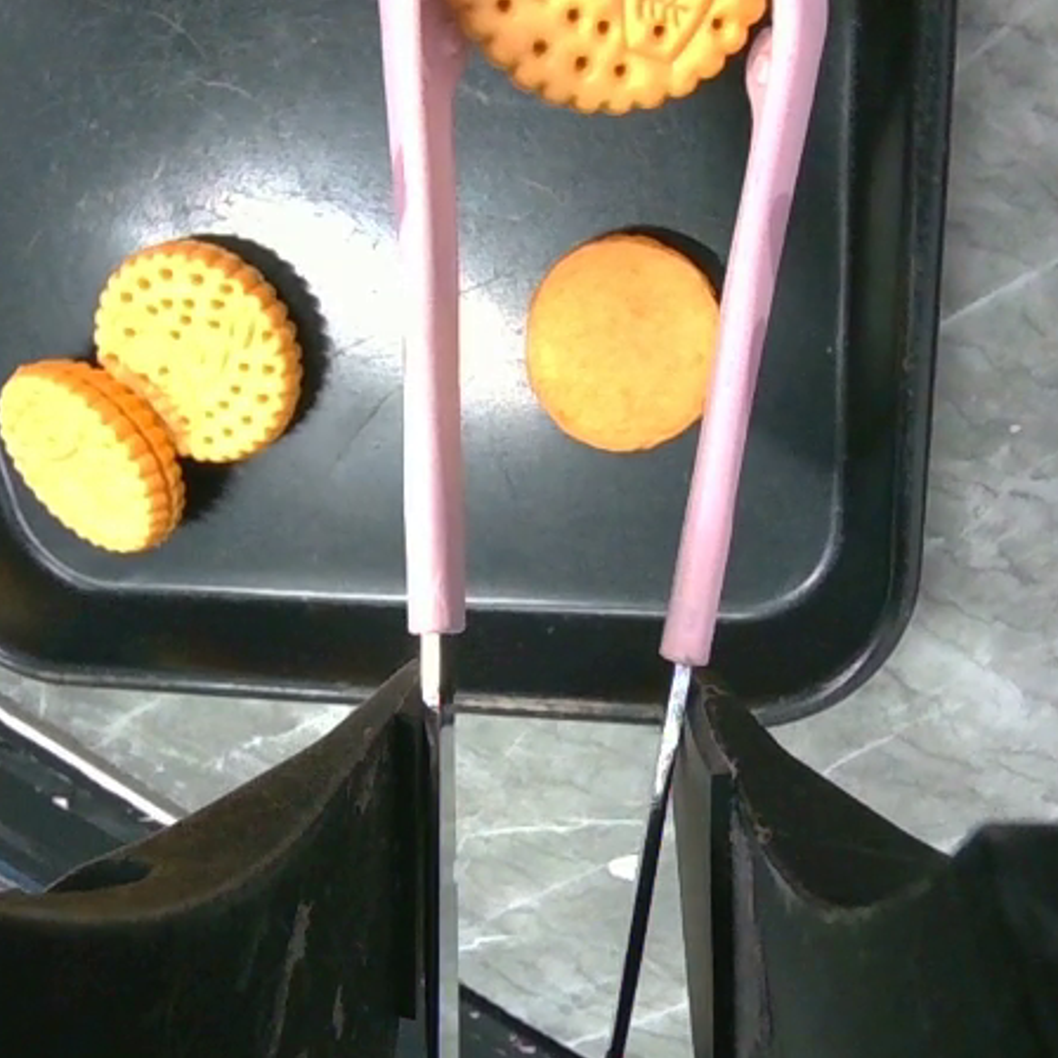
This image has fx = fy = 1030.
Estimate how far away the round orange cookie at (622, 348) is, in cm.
20.6
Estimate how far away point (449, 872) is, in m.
0.131
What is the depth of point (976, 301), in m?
0.195
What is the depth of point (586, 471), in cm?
22.7
